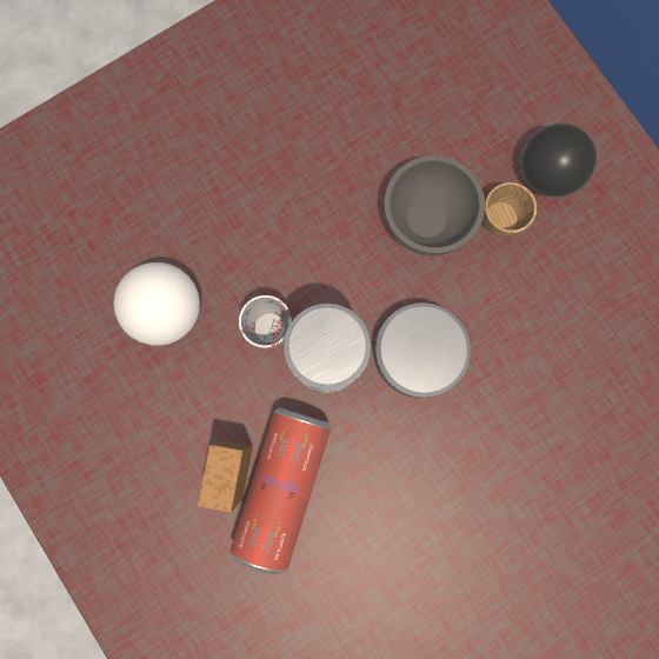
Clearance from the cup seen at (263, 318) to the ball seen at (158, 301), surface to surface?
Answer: 4 cm.
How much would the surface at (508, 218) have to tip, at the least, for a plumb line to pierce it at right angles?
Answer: 0 degrees.
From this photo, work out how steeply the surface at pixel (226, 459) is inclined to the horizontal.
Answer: 0 degrees.
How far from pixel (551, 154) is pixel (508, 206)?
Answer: 7 cm.
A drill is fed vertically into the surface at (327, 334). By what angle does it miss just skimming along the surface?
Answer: 90 degrees.
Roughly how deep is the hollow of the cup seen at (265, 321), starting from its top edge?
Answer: 5 cm.
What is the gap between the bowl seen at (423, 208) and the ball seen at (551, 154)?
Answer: 5 cm.
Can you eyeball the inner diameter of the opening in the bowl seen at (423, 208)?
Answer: 8 cm.
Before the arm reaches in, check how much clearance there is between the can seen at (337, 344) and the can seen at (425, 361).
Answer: 1 cm.
